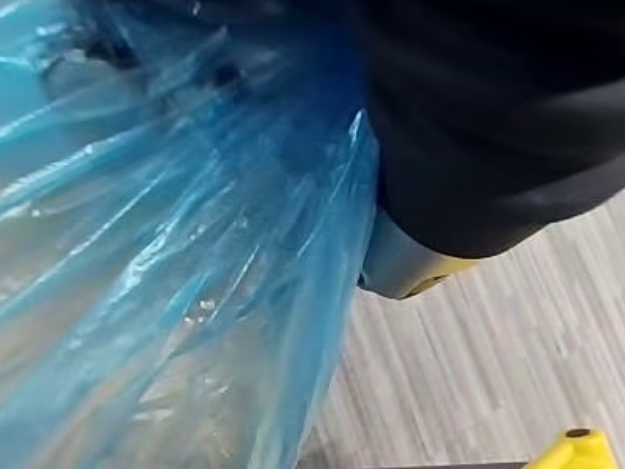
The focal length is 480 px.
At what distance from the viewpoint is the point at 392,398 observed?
0.915 metres

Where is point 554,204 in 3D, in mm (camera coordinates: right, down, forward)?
(38, -5, 75)

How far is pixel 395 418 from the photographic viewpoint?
0.908m

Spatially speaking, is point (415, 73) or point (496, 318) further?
point (496, 318)

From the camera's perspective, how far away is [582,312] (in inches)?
56.35

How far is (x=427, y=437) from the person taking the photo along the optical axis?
93.8cm

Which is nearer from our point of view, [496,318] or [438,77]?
[438,77]

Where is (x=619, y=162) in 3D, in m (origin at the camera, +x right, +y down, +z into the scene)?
(0.050, -0.012, 0.076)

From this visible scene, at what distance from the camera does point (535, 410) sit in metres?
1.144

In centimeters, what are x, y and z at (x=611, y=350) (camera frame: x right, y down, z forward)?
(91.4, 35.4, 146.6)

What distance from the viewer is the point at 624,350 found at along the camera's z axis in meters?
1.519

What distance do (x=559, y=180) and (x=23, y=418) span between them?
0.125m

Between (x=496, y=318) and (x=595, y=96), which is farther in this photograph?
(x=496, y=318)

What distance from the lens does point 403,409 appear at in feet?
3.032

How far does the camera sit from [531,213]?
0.076 metres

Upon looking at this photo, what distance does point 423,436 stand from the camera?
3.066 feet

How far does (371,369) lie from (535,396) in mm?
513

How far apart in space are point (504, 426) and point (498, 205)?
114.9cm

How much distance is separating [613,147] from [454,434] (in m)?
1.036
